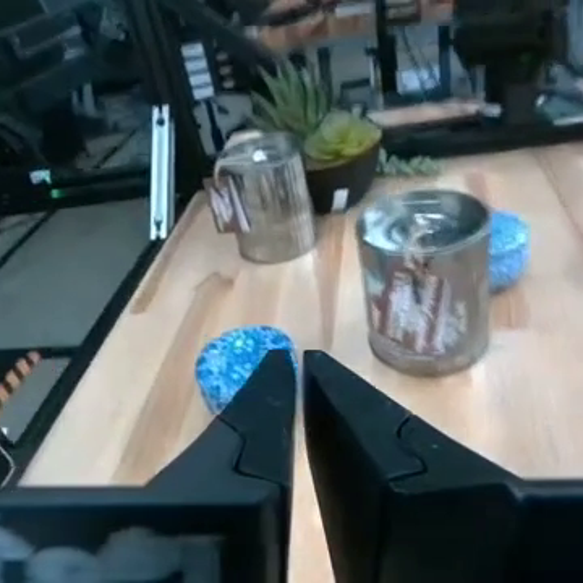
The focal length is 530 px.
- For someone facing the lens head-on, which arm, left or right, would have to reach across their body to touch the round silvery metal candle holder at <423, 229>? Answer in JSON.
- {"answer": "right"}
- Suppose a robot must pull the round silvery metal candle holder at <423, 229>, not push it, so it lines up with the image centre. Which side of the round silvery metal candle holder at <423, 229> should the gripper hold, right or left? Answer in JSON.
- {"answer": "left"}
